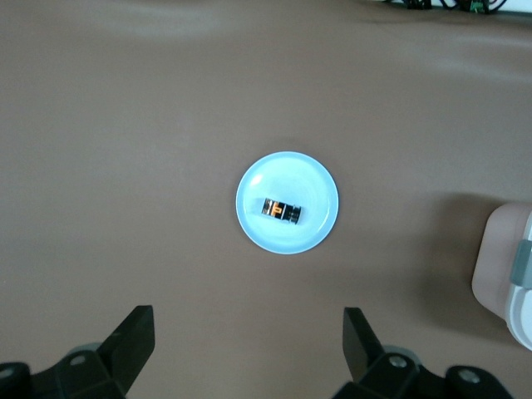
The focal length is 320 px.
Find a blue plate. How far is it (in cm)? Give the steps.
Position in the image: (288, 178)
Opposite edges: (287, 151), (287, 253)
Apparent size = 253 - 151 = 102 px
True size ~ 18.7 cm
Depth = focal length * true size / apparent size = 320 * 18.7 / 102 = 58.7 cm
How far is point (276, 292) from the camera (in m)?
0.61
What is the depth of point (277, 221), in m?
0.60
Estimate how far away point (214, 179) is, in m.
0.61
